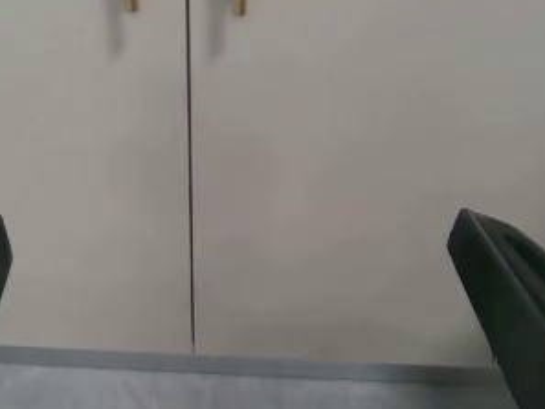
depth to the cabinet doors near (340,140) (meters):
0.555
3D distance between point (325,281) and the cabinet doors near (340,140) (meters):
0.180
point (155,99) distance to camera (meters):
0.519
camera-to-point (261,246) distance (meters):
0.630
point (17,21) camera depth (meters):
0.469
point (544,121) camera distance (meters):
0.556
camera-to-point (221,279) distance (meters):
0.659
